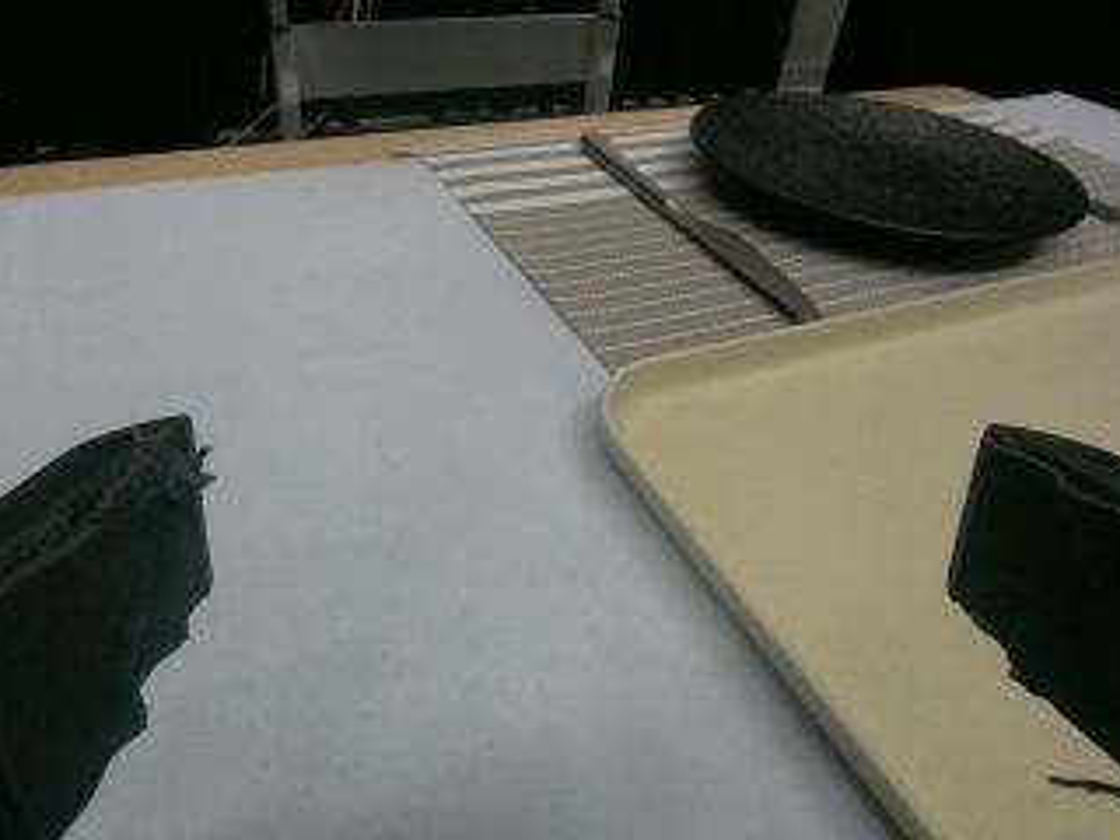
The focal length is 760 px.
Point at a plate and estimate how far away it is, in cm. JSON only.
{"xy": [890, 166], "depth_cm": 44.6}
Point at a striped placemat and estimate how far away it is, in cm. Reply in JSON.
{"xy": [649, 302], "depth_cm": 32.4}
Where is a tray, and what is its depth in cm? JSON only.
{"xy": [792, 435], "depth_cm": 25.6}
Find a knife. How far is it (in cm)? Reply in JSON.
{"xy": [733, 250], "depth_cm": 35.8}
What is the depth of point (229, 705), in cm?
17.5
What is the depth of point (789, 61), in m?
2.65
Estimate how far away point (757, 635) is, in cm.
18.9
